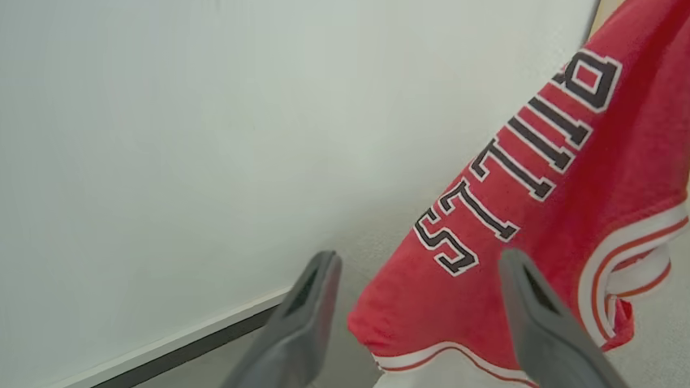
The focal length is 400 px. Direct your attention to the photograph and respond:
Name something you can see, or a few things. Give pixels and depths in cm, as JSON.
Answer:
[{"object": "garment", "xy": [538, 190], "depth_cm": 19.6}, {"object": "seat", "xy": [686, 377], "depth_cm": 35.0}]

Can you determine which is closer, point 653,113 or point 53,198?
point 653,113

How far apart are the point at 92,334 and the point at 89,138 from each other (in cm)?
29.5

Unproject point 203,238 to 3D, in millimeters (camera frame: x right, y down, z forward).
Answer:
(-231, 75, 695)

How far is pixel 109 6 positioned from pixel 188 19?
90 millimetres

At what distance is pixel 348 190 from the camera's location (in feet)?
2.940

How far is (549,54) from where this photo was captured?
132.4 centimetres

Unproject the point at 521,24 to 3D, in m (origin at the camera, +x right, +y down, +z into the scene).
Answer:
(0.515, -0.498, 1.132)

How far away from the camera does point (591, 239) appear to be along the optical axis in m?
0.189

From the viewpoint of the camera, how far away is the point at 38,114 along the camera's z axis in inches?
19.58

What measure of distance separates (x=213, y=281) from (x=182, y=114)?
0.299 metres

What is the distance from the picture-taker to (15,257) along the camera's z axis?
1.722ft

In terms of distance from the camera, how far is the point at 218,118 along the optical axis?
2.107 feet

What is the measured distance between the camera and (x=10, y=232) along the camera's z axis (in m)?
0.515

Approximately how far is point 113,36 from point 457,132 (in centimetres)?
83.3

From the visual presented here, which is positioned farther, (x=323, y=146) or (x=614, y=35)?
(x=323, y=146)

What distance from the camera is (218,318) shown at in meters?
0.775

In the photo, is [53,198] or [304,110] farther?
[304,110]
